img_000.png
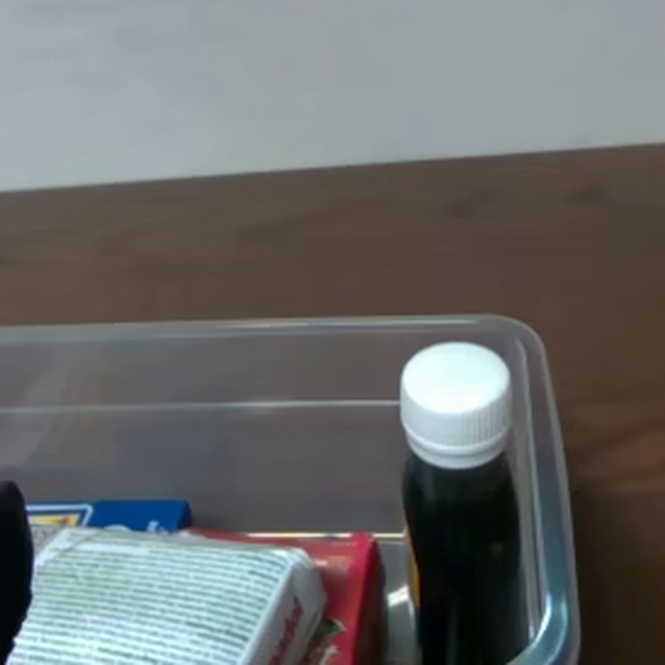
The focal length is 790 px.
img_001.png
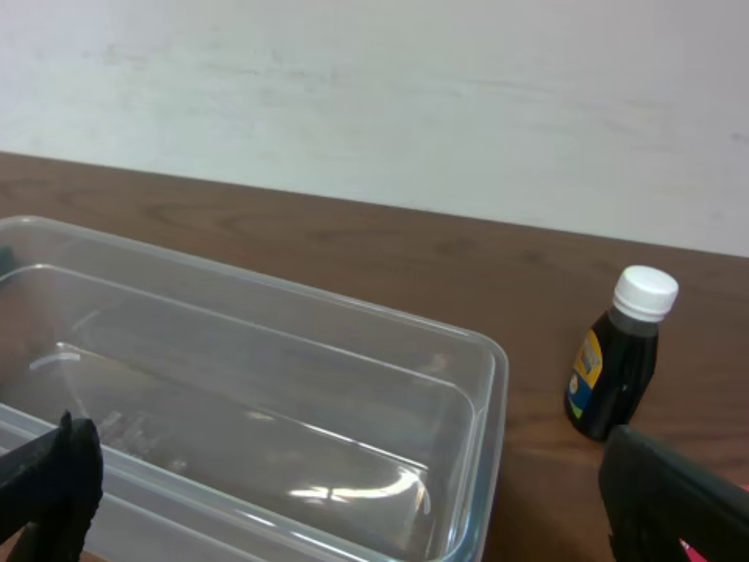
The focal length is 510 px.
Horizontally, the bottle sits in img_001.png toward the right.
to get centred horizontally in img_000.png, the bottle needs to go left.
